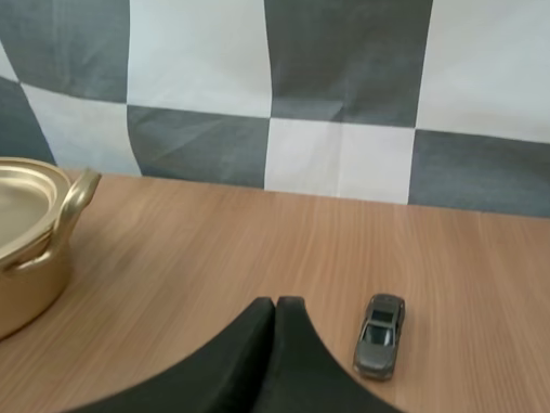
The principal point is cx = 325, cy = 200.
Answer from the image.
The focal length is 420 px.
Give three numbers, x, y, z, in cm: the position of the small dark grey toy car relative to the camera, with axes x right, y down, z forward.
(3.7, 8.3, 27.2)
